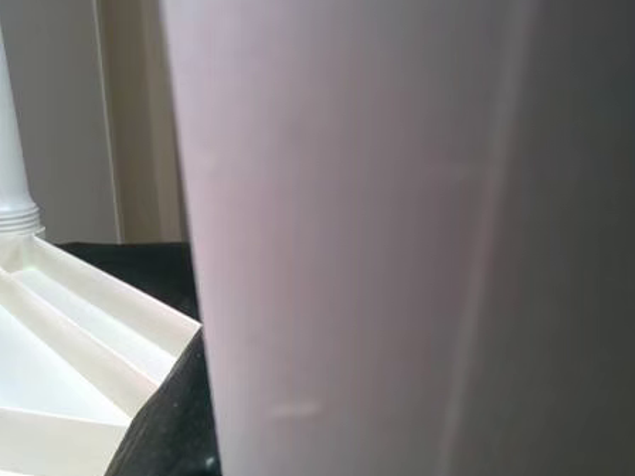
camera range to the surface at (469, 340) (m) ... 0.052
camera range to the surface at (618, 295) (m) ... 0.049
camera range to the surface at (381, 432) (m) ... 0.056
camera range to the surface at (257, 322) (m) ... 0.058
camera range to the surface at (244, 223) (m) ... 0.055
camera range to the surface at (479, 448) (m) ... 0.056
